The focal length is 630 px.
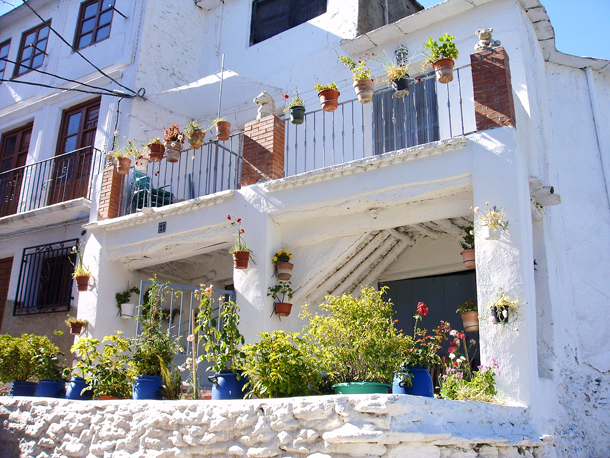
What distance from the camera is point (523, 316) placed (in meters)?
6.49

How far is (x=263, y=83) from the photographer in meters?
11.6

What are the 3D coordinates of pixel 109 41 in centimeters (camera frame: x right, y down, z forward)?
(-420, -402, 1345)

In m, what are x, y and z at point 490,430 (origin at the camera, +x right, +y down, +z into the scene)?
(1.66, 1.81, 5.61)

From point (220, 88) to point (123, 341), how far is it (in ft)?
15.0

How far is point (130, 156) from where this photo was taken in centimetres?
1030

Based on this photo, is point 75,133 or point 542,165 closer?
point 542,165

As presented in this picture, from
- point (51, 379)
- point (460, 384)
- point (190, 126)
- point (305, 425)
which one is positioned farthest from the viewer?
point (190, 126)

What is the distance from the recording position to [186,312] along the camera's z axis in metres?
11.2

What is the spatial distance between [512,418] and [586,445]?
2.66 meters

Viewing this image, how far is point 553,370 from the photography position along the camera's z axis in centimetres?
754

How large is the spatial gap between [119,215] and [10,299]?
333cm

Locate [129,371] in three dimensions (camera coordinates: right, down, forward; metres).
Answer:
(-2.04, 1.65, 7.27)

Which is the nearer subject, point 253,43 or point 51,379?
point 51,379

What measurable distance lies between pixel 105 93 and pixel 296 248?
5.87 m

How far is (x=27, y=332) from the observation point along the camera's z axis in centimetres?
1162

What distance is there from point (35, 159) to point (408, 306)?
8.71 m

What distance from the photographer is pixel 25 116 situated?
14.2 m

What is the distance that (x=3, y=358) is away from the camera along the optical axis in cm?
832

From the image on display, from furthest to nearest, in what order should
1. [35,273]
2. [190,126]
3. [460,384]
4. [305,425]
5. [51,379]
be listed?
[35,273], [190,126], [51,379], [460,384], [305,425]

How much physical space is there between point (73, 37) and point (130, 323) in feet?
24.1

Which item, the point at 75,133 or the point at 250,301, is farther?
the point at 75,133

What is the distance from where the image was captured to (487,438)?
5.26 m
